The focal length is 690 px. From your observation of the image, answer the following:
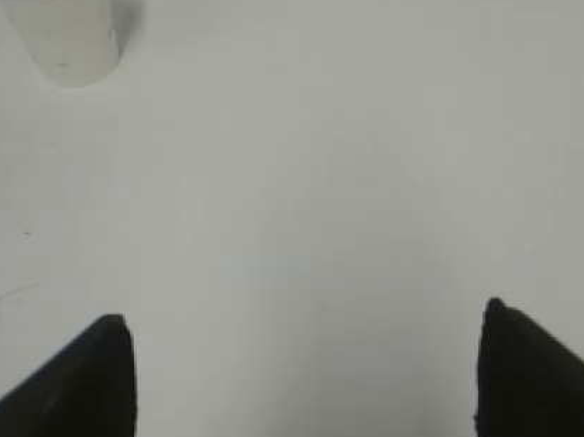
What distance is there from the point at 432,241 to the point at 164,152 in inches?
6.70

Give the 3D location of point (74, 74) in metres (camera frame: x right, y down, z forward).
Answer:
(-0.139, -0.092, 0.447)

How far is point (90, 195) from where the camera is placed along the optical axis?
40.9 centimetres

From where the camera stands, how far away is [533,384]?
0.329 ft

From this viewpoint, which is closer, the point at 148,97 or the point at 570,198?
the point at 570,198

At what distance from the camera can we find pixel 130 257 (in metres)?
0.39

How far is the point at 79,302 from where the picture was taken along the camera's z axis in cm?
37.0

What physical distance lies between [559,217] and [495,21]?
167mm

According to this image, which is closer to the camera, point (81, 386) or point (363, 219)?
point (81, 386)

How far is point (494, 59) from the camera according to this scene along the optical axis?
18.33 inches

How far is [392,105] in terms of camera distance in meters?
0.44

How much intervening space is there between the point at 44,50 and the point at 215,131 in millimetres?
113

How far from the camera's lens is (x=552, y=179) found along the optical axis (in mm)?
409

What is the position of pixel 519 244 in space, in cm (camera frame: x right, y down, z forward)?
(12.8, 1.5, 38.4)

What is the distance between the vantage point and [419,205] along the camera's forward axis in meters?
0.40

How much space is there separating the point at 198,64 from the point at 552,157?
0.778 ft

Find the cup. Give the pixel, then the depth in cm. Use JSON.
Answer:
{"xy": [54, 0], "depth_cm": 39.5}

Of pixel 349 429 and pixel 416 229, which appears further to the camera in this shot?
pixel 416 229
